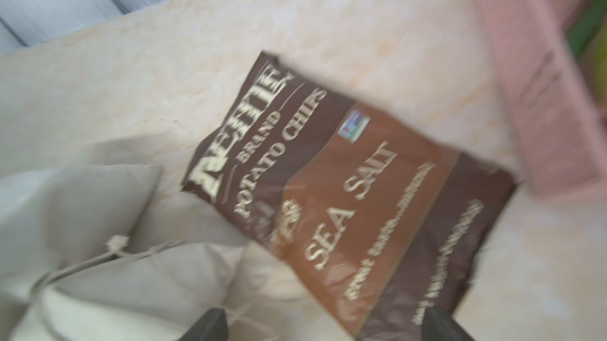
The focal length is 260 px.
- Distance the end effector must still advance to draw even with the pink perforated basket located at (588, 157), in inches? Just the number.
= 2.5
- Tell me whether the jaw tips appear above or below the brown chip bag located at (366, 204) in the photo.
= below
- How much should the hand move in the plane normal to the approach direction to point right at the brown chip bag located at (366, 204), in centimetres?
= 3.1 right, then 2.1 down
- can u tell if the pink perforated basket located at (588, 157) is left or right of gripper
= right
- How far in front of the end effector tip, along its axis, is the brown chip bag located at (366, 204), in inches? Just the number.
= 3.8
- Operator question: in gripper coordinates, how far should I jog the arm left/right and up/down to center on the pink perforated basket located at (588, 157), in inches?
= 5.5 right, then 1.2 up
